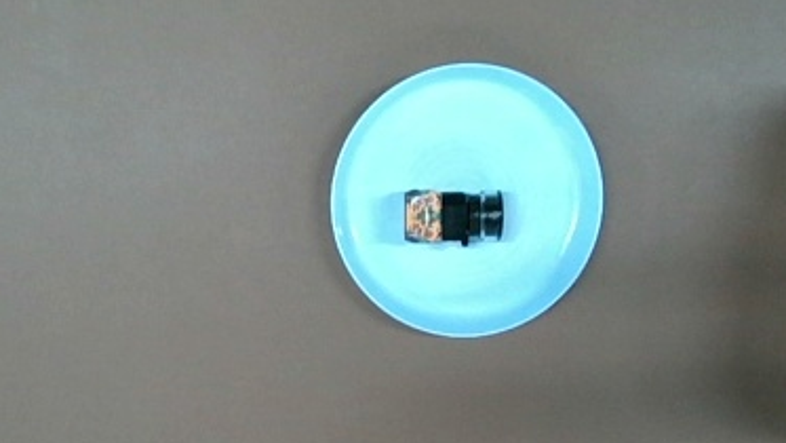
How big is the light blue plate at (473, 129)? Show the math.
Actual size ~ 18.6 cm
Opposite edges: (466, 64), (466, 336)
Apparent size = 336 - 64 = 272 px
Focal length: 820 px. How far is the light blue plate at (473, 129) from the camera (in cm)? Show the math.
Distance = focal length * actual size / apparent size = 820 * 18.6 / 272 = 56.1 cm
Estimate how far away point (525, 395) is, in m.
0.602
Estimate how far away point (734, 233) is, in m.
0.578
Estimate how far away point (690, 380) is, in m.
0.597
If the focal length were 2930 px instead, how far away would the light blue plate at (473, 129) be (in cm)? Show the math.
Distance = focal length * actual size / apparent size = 2930 * 18.6 / 272 = 200.4 cm
